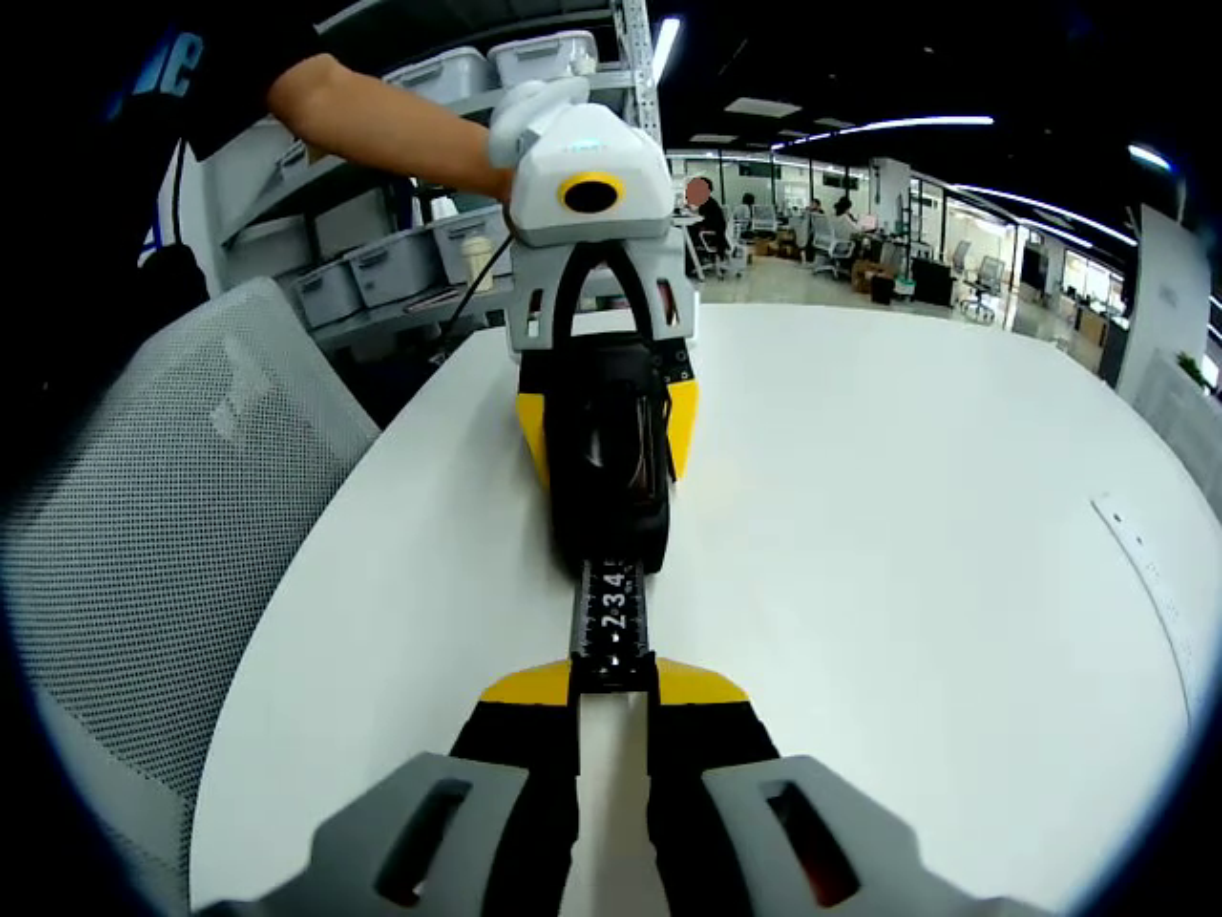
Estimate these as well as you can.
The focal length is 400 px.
the tape measure camera depth (cm): 11.9
the tape measure width estimate (cm): 2.6
